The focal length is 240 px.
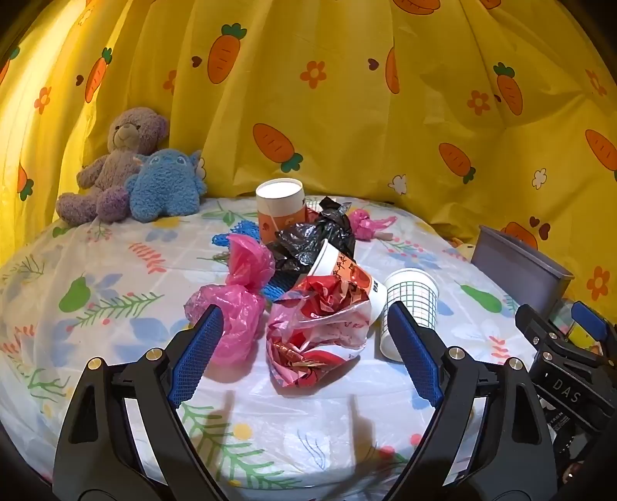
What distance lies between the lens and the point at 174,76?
1.504ft

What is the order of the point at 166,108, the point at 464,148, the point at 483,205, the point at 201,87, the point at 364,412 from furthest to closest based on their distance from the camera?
the point at 483,205
the point at 464,148
the point at 166,108
the point at 201,87
the point at 364,412

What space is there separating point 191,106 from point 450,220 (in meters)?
0.837

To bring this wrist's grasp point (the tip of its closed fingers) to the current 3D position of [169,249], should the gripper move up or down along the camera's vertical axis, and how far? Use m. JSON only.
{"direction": "up", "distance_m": 0.028}

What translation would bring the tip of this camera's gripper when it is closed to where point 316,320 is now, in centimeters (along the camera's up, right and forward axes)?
(-1.6, 0.7, 2.4)

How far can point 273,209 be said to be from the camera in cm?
24.5

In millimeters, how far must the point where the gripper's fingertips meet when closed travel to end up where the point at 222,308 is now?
71

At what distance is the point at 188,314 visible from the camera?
18.9 cm

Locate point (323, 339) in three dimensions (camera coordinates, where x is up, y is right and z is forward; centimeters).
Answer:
(-7.1, 1.3, 16.6)

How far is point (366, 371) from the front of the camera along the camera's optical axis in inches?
7.25

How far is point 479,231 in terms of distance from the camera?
2.174ft

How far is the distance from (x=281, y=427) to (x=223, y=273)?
0.709 ft

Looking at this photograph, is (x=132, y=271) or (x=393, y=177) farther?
(x=393, y=177)

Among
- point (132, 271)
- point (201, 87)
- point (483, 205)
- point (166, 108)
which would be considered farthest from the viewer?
point (483, 205)

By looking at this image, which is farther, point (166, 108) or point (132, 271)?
point (166, 108)

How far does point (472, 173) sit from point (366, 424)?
0.787 meters

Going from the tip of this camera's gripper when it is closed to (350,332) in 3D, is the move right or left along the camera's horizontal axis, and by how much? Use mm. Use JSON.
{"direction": "right", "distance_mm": 36}

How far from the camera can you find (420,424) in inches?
5.10

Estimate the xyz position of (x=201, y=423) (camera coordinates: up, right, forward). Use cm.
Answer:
(-12.8, -7.5, 12.0)

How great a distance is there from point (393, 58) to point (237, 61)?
14.25 inches

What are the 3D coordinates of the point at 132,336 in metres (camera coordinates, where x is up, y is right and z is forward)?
(-0.091, -0.174, 0.175)

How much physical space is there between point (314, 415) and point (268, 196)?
210mm

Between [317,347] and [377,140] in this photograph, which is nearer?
[317,347]

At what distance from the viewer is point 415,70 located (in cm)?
49.7

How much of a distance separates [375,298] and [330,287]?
0.068 m

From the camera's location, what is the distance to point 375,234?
46.2 cm

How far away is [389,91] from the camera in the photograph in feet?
1.437
